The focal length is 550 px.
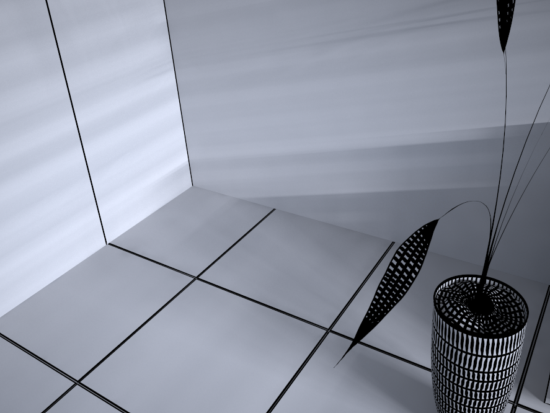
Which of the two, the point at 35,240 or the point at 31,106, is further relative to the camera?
the point at 35,240

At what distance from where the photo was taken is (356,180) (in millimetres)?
2318

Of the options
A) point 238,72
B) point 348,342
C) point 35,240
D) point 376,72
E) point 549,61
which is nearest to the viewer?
point 549,61

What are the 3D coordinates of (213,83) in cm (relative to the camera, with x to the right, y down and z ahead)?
(-28, -57, 249)

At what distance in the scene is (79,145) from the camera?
2.23 m

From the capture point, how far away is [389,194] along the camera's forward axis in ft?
7.43

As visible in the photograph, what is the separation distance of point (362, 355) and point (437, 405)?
0.35m

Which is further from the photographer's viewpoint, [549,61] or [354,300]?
[354,300]

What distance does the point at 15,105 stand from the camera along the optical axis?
6.36ft

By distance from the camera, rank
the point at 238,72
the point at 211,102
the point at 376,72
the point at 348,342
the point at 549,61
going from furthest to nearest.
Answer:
the point at 211,102 > the point at 238,72 > the point at 376,72 > the point at 348,342 > the point at 549,61

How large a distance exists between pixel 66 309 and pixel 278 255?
866 millimetres

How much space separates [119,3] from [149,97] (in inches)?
17.7

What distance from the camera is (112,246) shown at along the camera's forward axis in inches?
97.7

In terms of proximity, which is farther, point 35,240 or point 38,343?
point 35,240

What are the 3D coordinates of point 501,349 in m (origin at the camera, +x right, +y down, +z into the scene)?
(0.52, 0.33, 1.31)

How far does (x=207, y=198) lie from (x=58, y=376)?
1176 mm

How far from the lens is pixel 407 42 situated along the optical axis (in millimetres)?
1908

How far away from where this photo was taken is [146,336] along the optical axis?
1.98 meters

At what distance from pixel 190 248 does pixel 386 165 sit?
0.92m

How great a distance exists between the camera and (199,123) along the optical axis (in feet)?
8.75

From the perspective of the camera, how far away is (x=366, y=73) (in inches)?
80.8

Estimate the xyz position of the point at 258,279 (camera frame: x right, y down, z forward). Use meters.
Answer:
(-0.06, 0.29, 2.21)

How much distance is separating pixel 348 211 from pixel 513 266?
69cm
